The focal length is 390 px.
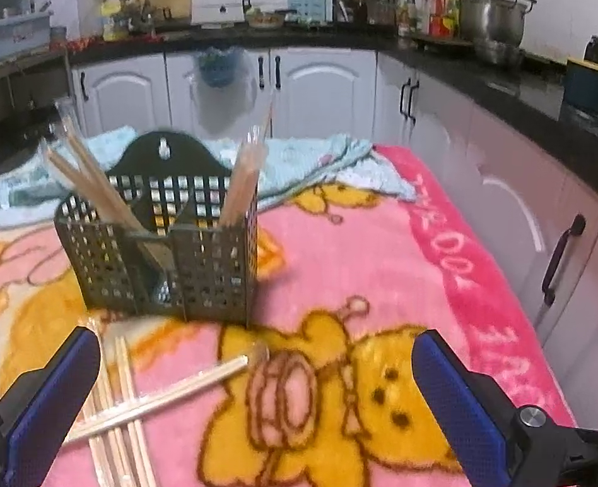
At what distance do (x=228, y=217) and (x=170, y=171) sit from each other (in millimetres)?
100

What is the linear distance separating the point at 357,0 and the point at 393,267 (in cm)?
166.4

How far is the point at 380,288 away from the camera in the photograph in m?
0.394

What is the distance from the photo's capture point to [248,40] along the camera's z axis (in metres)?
1.293

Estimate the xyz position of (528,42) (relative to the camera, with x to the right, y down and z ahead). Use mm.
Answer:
(880, -720, 1115)

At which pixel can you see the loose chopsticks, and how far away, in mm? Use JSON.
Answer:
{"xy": [120, 444], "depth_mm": 231}

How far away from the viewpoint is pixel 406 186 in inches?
23.35

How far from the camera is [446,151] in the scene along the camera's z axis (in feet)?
2.611

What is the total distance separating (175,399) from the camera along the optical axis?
27.1 centimetres

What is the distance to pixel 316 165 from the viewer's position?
60.4 centimetres

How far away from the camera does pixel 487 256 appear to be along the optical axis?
1.448 ft

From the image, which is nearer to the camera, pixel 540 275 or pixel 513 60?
pixel 540 275

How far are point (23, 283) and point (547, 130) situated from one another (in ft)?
2.191

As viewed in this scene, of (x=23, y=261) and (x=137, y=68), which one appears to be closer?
(x=23, y=261)

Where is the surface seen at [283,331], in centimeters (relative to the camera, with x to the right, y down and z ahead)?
(-1.3, 8.0, 34.4)

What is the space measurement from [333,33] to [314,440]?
4.961ft

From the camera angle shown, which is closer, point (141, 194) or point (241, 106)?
point (141, 194)

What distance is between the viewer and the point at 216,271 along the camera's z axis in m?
0.314

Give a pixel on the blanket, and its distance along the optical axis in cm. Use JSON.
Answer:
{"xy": [386, 254], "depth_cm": 44.2}

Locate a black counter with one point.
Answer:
[544, 90]

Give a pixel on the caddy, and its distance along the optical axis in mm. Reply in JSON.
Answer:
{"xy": [159, 254], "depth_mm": 307}
